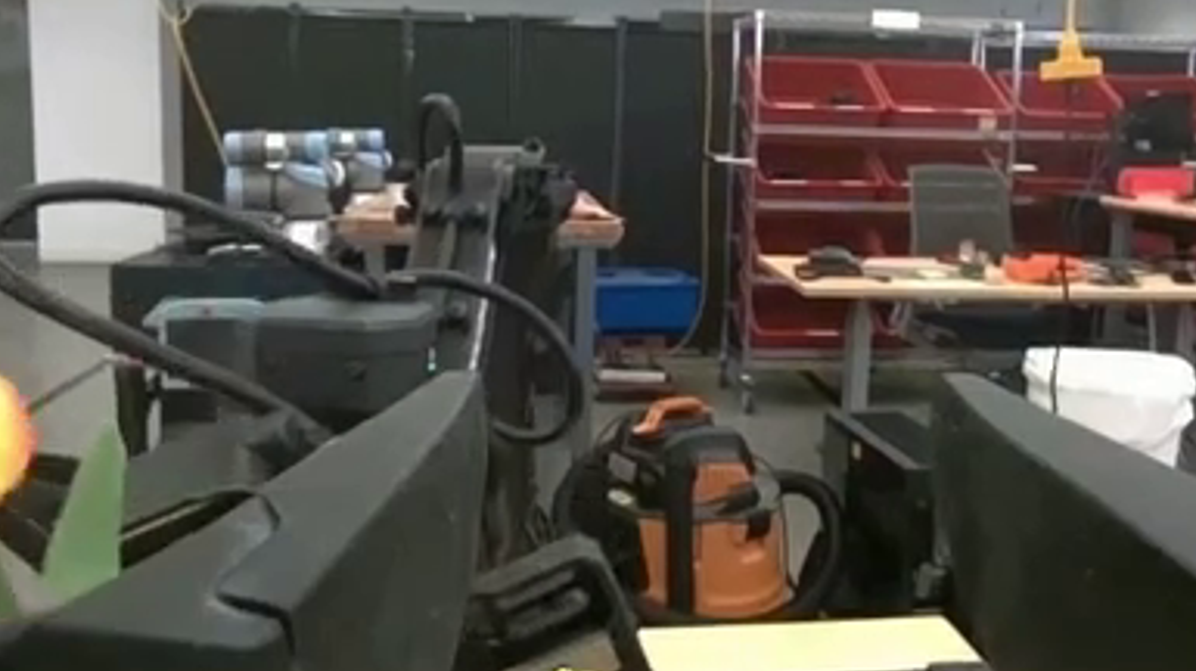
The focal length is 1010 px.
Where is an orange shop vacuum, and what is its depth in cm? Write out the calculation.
Pixel: (672, 498)
Endpoints: (585, 457), (821, 607)
Size in the image = √((821 − 585)² + (607 − 457)²) = 280 px
Physical size ≈ 64.5 cm
Distance = focal length × physical size / size in the image = 1010 × 64.5 / 280 = 232.7 cm
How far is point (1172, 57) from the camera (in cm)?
508.5
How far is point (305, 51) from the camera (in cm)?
483.6
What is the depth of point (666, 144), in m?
4.831
